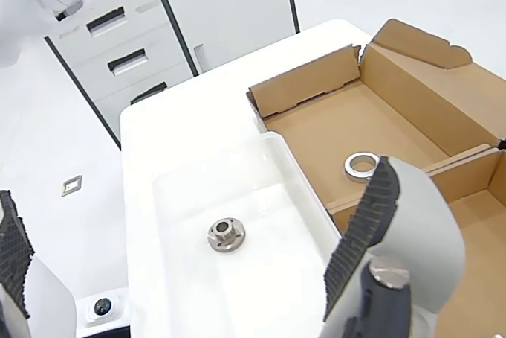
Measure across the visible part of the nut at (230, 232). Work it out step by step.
True size ≈ 5.4 cm
Opposite edges: (210, 243), (243, 226)
Apparent size = √((243 − 210)² + (243 − 226)²) = 37 px
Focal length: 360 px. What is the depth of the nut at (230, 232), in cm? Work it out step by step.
Distance = focal length × true size / apparent size = 360 × 5.4 / 37 = 52.5 cm
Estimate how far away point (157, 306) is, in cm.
49.2
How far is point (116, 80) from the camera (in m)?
1.164
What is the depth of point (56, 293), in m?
0.555
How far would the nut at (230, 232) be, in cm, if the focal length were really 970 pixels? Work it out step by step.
Distance = focal length × true size / apparent size = 970 × 5.4 / 37 = 141.6 cm
